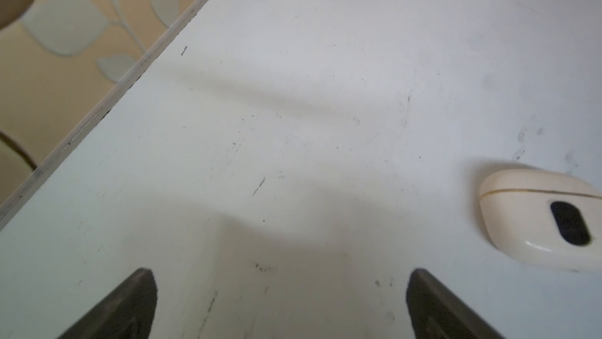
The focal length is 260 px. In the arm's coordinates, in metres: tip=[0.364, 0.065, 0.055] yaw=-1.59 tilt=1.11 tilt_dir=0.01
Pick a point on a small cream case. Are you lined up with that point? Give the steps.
Small cream case: pixel (552, 221)
Where the gripper would land, going straight down: (285, 303)
Gap right in the picture ≈ 0.126 m
Gap up in the picture ≈ 0.025 m
Picture right, in the arm's axes = (cos(yaw), sin(yaw)) = (cos(-1.59), sin(-1.59)) = (-0.019, -1.000)
Picture up, in the arm's axes = (-sin(yaw), cos(yaw)) = (1.000, -0.019)
Move = gap right · picture right + gap up · picture up = 0.126 · (-0.019, -1.000) + 0.025 · (1.000, -0.019) = (0.023, -0.126) m
New position = tip + move = (0.364, 0.065) + (0.023, -0.126) = (0.387, -0.061) m
Distance to move = √(0.023² + (-0.126)²) = 0.128 m
Lined up (within 0.02 m)? 0.128 ≥ 0.02, so no
